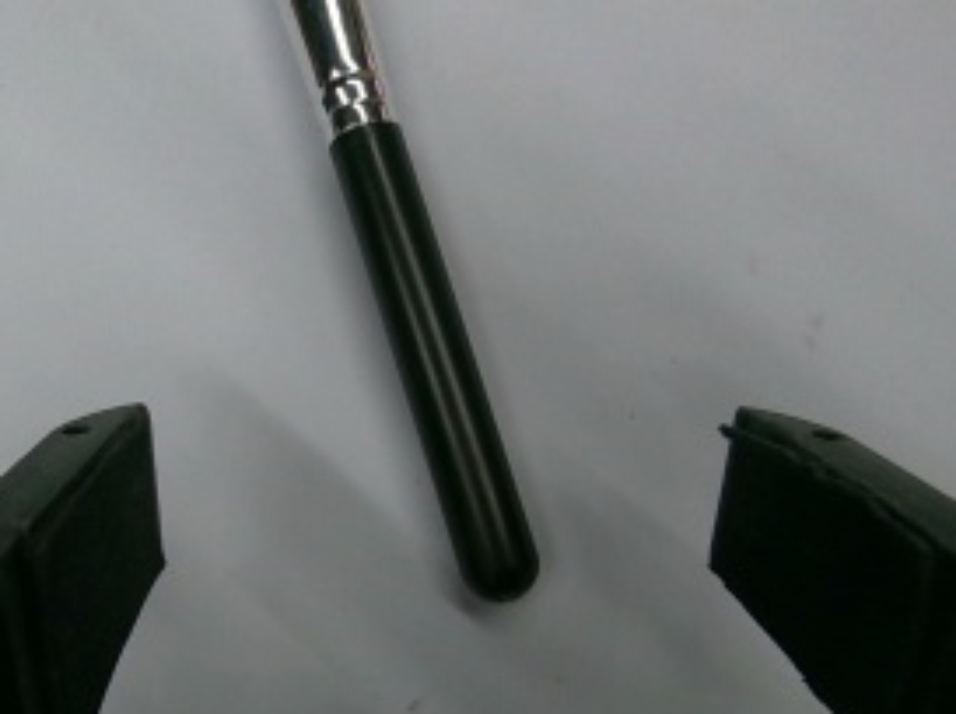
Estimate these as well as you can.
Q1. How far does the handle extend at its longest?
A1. 7.3 centimeters

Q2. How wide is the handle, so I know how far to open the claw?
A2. 1.1 centimeters

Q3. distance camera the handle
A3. 11.3 centimeters

